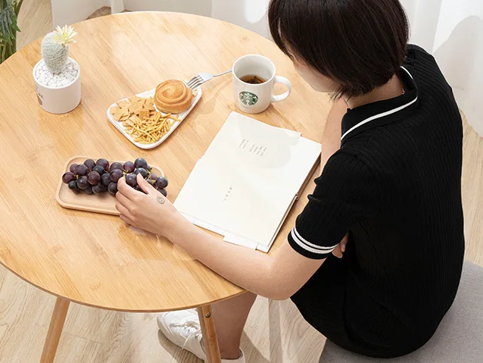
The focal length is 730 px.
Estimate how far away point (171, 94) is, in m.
1.546
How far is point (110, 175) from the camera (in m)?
1.399
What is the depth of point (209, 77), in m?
1.594
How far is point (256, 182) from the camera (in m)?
1.441
